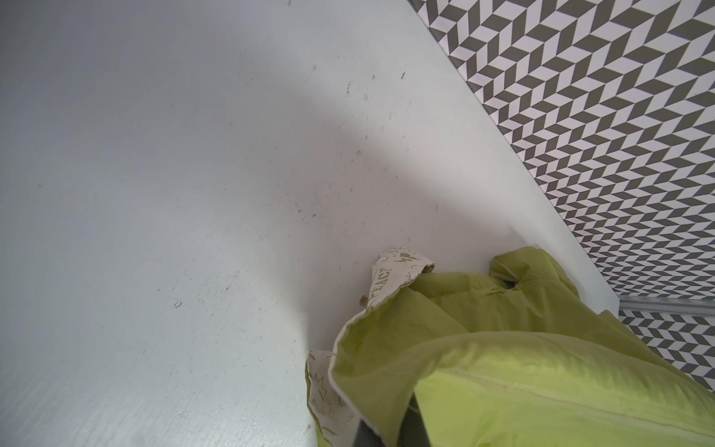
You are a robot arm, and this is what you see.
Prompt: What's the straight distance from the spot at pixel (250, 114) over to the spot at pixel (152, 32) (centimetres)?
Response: 8.5 centimetres

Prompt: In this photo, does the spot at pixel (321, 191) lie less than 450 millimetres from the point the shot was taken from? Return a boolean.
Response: true

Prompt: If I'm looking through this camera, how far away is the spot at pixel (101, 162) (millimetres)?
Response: 179 millimetres

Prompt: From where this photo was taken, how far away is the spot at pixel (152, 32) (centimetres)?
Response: 20.6 centimetres

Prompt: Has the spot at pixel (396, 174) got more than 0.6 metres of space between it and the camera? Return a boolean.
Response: false

